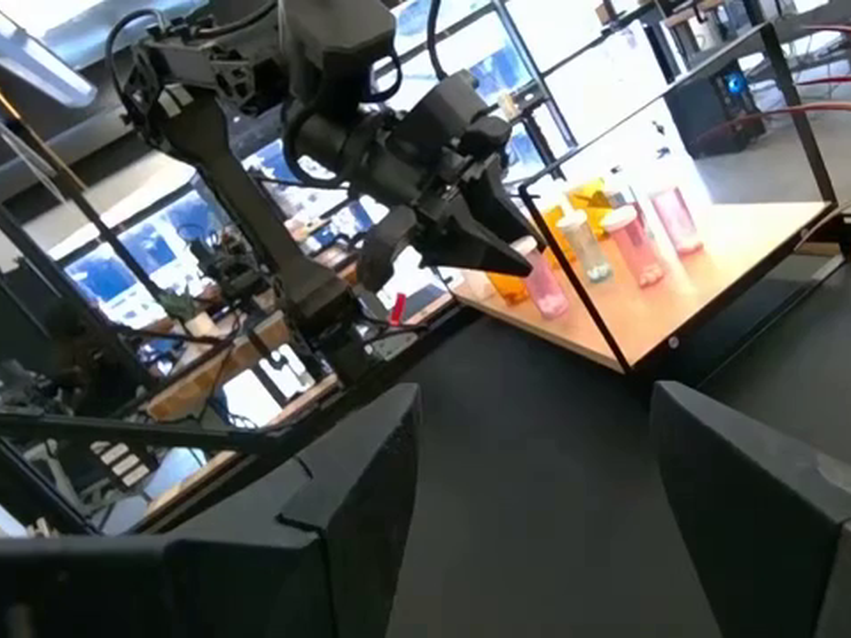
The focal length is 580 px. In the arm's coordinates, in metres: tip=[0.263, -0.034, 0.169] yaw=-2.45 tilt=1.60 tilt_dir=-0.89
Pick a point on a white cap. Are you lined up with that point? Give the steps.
White cap: pixel (623, 215)
Spot straight below the gripper: below the image
Gap right in the image ≈ 0.075 m
Gap up in the image ≈ 0.415 m
Image right, in the arm's axes = (cos(yaw), sin(yaw)) = (cos(-2.45), sin(-2.45)) = (-0.770, -0.638)
Image up, in the arm's axes = (-sin(yaw), cos(yaw)) = (0.638, -0.770)
Move = gap right × image right + gap up × image up = 0.075 × (-0.770, -0.638) + 0.415 × (0.638, -0.770) = (0.207, -0.367) m
New position = tip + move = (0.263, -0.034) + (0.207, -0.367) = (0.470, -0.401) m
Length of the move = √(0.207² + (-0.367)²) = 0.421 m
Lined up (within 0.02 m)? 0.421 ≥ 0.02, so no
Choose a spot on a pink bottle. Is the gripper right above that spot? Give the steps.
Pink bottle: pixel (546, 295)
Spot straight below the gripper: below the image
Gap right in the image ≈ -0.018 m
Gap up in the image ≈ 0.400 m
Image right, in the arm's axes = (cos(yaw), sin(yaw)) = (cos(-2.45), sin(-2.45)) = (-0.770, -0.638)
Image up, in the arm's axes = (-sin(yaw), cos(yaw)) = (0.638, -0.770)
Move = gap right × image right + gap up × image up = -0.018 × (-0.770, -0.638) + 0.400 × (0.638, -0.770) = (0.269, -0.297) m
New position = tip + move = (0.263, -0.034) + (0.269, -0.297) = (0.532, -0.331) m
Length of the move = √(0.269² + (-0.297)²) = 0.401 m
Lined up (within 0.02 m)? 0.401 ≥ 0.02, so no
